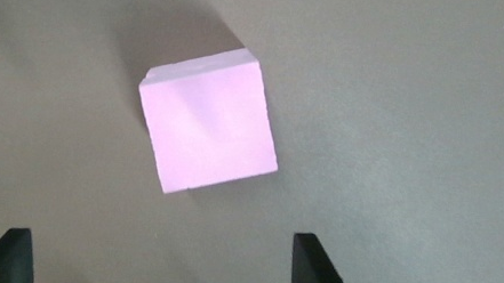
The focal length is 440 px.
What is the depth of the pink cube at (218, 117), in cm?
22.6
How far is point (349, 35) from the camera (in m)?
0.273
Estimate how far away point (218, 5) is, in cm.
27.2
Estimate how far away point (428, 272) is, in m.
0.302
